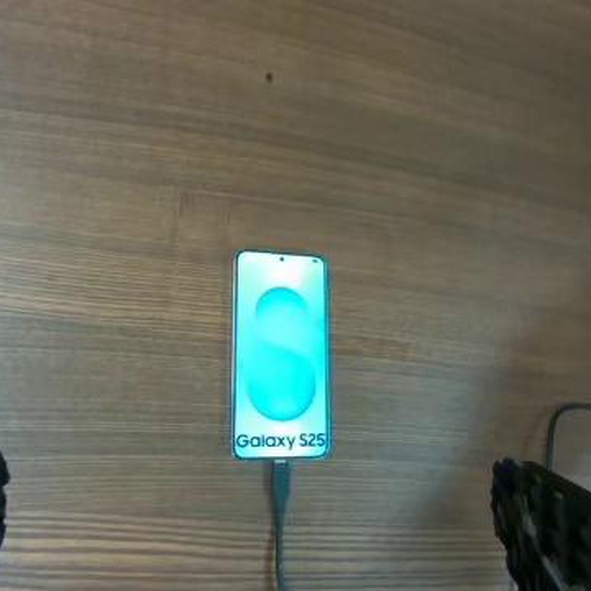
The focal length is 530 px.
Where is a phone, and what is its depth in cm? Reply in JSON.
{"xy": [281, 343], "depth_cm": 38.0}
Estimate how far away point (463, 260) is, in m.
0.445
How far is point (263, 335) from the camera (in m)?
0.378
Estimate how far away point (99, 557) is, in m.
0.327
